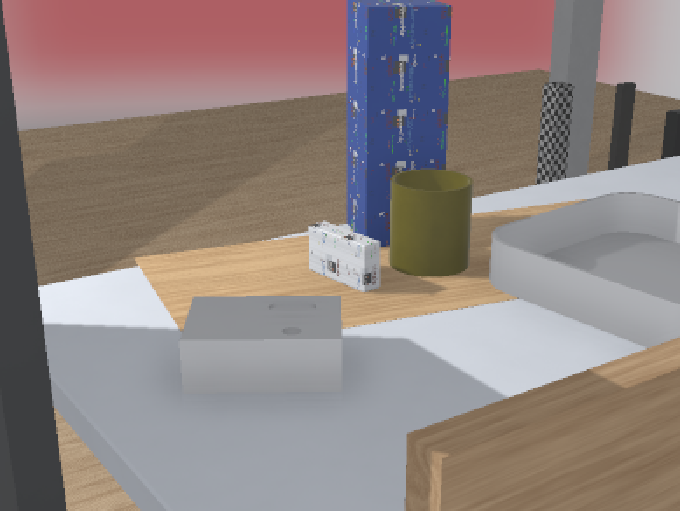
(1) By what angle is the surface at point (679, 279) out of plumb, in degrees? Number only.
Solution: 90
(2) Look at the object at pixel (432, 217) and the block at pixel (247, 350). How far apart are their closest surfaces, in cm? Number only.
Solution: 17.2
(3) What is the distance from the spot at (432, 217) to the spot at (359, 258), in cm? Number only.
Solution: 8.4
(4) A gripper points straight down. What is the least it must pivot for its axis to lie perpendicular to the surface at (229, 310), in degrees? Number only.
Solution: 0
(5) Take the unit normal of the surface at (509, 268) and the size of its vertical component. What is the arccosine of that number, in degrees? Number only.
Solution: 90
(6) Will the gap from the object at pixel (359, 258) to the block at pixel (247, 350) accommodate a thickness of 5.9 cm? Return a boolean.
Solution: True
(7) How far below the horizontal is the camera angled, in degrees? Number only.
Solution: 20
